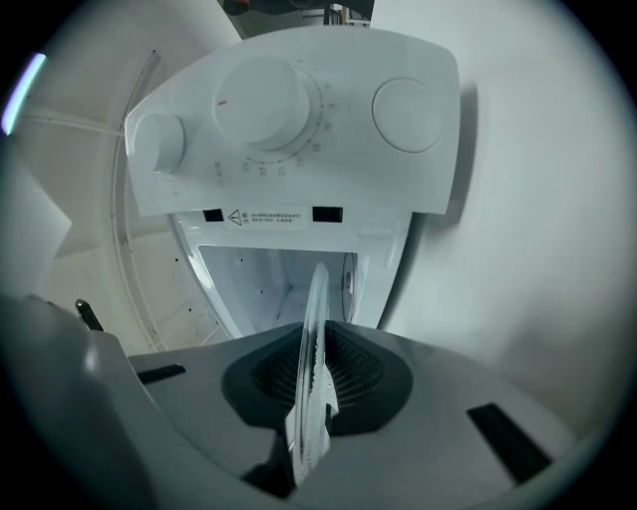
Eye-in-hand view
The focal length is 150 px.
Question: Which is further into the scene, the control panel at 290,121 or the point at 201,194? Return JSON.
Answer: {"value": "point at 201,194"}

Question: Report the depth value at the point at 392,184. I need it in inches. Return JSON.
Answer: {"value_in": 2.6}

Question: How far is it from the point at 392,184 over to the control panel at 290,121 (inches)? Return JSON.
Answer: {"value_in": 2.2}

